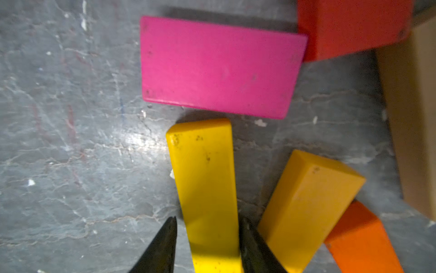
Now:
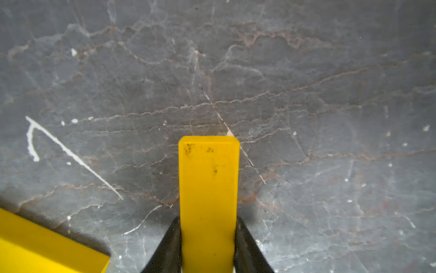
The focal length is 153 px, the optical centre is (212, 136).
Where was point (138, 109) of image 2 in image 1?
out of view
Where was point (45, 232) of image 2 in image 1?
out of view
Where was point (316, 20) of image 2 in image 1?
out of view
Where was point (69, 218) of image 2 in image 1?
out of view
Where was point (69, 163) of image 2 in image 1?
out of view
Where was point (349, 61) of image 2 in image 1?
out of view
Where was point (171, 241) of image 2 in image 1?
on the gripper
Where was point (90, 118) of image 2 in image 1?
out of view
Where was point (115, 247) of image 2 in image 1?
out of view
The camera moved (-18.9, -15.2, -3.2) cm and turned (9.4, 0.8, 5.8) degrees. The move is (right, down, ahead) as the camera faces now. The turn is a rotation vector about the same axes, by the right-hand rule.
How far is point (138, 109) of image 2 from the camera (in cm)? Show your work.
Same point in image 1: out of view, so can't triangulate
Depth by eye ≈ 8.4 cm
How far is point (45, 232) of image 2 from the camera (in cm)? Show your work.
Same point in image 1: out of view, so can't triangulate
Depth by eye ≈ 9.6 cm
